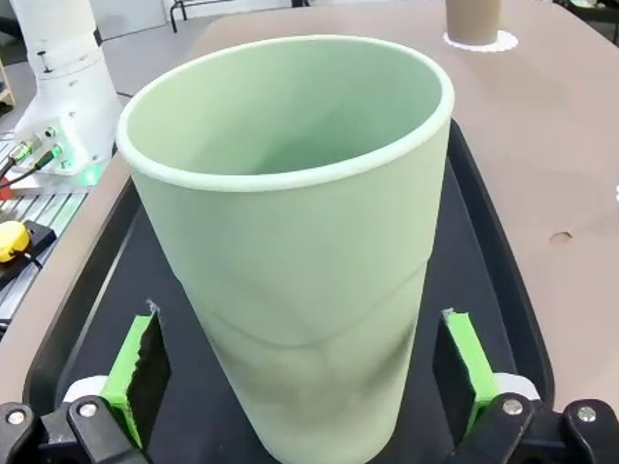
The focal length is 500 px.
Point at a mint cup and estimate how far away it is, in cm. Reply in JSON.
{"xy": [283, 156], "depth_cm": 17.6}
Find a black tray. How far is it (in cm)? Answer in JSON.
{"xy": [205, 449], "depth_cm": 20.2}
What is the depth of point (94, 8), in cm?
379.1
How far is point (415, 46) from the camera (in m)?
0.585
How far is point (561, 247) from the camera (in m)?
0.280
